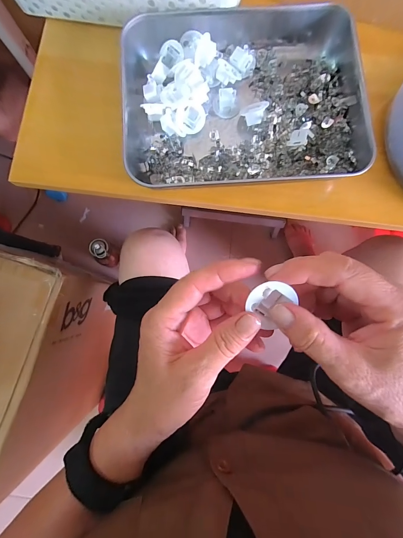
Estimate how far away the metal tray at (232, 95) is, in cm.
30.7
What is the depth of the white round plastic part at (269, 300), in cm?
17.3
